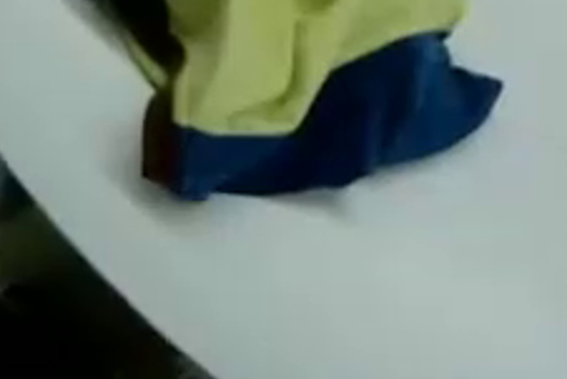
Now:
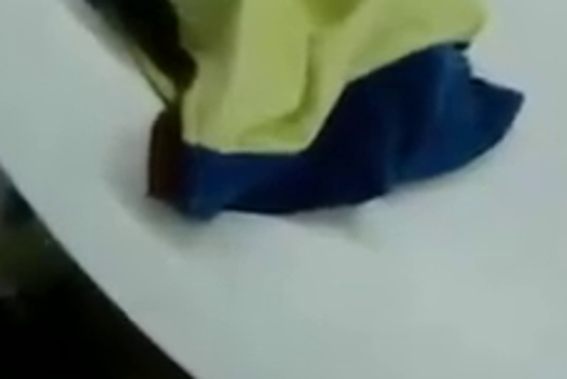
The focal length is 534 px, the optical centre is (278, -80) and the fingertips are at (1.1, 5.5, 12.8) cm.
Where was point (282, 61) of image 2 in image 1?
[269, 47]
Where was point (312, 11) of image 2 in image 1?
[298, 0]
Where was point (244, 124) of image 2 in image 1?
[234, 106]
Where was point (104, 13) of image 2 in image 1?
[96, 3]
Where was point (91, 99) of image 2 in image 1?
[84, 87]
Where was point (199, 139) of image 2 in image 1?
[190, 121]
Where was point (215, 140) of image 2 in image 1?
[206, 122]
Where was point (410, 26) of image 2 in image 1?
[393, 15]
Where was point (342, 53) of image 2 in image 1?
[327, 40]
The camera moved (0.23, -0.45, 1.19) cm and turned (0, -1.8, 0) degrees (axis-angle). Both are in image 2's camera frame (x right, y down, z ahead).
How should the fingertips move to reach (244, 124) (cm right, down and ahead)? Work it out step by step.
Match in image 1: (234, 106)
Lens distortion: too large to triangulate
Depth by eye ≈ 23.1 cm
Right of the camera ≈ -1.5 cm
Down from the camera ≈ 9.3 cm
From the fingertips = (right, down, depth) - fingertips = (-1.5, 9.3, 23.1) - (1.1, 5.5, 12.8) = (-2.6, 3.8, 10.3) cm
Between the fingers? no
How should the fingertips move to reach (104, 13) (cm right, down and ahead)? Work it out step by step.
Match in image 1: (96, 3)
Lens distortion: too large to triangulate
Depth by eye ≈ 31.7 cm
Right of the camera ≈ -10.9 cm
Down from the camera ≈ 5.8 cm
From the fingertips = (right, down, depth) - fingertips = (-10.9, 5.8, 31.7) - (1.1, 5.5, 12.8) = (-12.0, 0.3, 18.9) cm
Between the fingers? no
